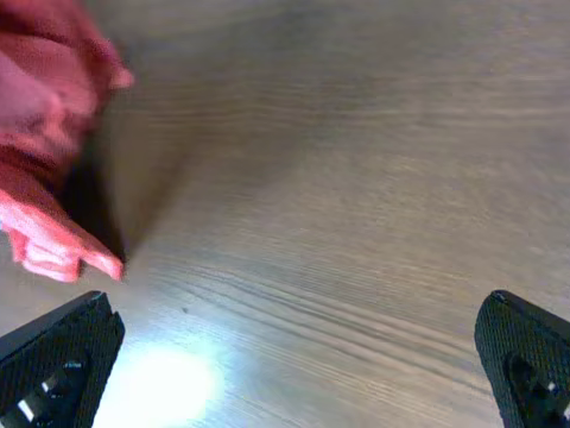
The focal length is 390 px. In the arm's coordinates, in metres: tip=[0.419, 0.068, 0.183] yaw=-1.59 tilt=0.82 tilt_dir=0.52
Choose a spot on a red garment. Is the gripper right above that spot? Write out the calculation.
Red garment: pixel (21, 88)
Going straight down, the gripper lands at: (435, 326)
Offset right in the image ≈ -0.332 m
Offset up in the image ≈ 0.210 m
Image right, in the arm's axes = (cos(yaw), sin(yaw)) = (cos(-1.59), sin(-1.59)) = (-0.019, -1.000)
Image up, in the arm's axes = (-sin(yaw), cos(yaw)) = (1.000, -0.019)
Move = offset right × image right + offset up × image up = -0.332 × (-0.019, -1.000) + 0.210 × (1.000, -0.019) = (0.216, 0.328) m
Goal = tip + move = (0.419, 0.068) + (0.216, 0.328) = (0.635, 0.396) m
Distance to move = √(0.216² + 0.328²) = 0.393 m
Lined up (within 0.02 m)? 0.393 ≥ 0.02, so no
